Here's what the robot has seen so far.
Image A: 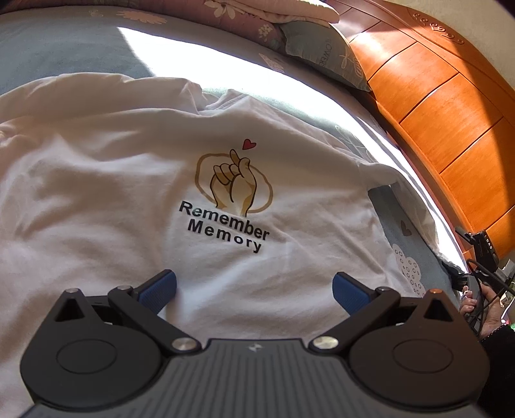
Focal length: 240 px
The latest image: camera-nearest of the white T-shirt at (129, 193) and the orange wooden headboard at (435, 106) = the white T-shirt
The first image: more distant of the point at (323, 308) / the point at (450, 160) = the point at (450, 160)
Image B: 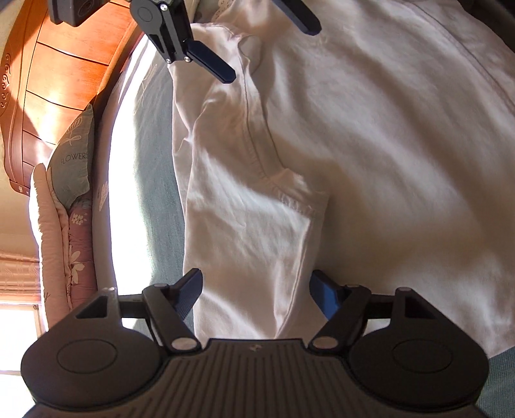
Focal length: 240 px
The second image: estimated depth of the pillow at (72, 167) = 689 millimetres
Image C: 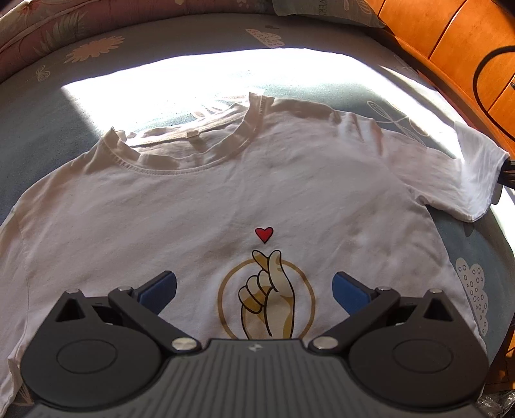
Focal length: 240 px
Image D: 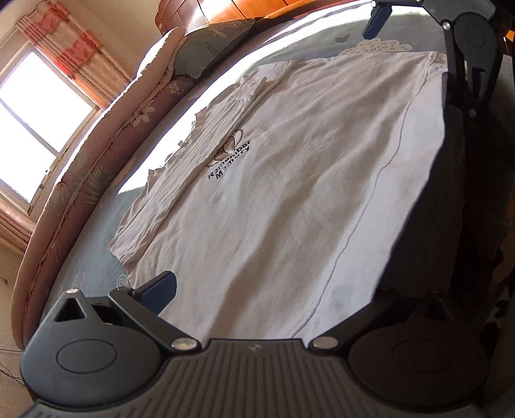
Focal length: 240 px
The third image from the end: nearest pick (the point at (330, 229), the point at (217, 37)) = the point at (330, 229)
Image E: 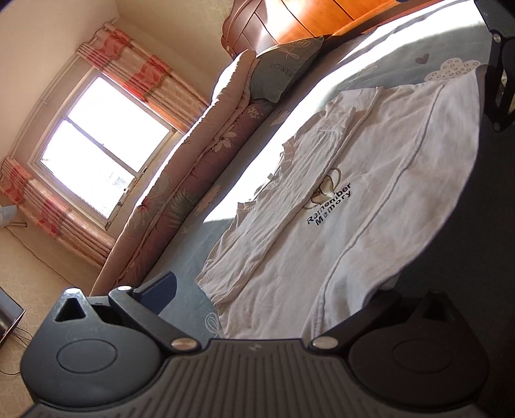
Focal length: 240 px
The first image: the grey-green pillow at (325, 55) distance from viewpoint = 698 millimetres
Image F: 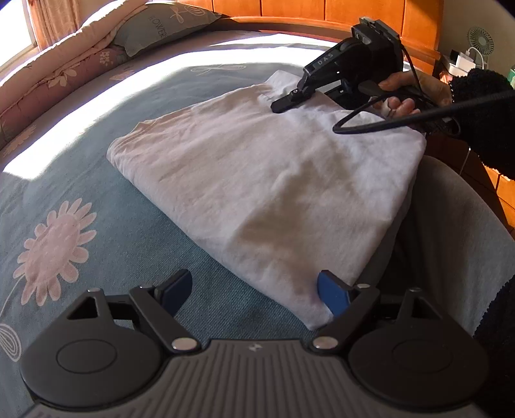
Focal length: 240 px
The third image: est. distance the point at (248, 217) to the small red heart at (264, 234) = 20 millimetres
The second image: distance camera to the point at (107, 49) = 612 millimetres
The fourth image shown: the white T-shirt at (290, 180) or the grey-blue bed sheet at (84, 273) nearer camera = the white T-shirt
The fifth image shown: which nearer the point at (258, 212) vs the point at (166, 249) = the point at (258, 212)
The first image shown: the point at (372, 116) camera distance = 834 millimetres
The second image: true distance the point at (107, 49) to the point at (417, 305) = 1063 millimetres
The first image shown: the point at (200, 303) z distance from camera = 139 millimetres
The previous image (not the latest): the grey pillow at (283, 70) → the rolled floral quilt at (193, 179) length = 611 millimetres
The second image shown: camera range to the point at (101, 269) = 612 millimetres
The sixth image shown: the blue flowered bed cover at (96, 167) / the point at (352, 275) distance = 335 millimetres
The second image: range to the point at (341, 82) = 152 millimetres
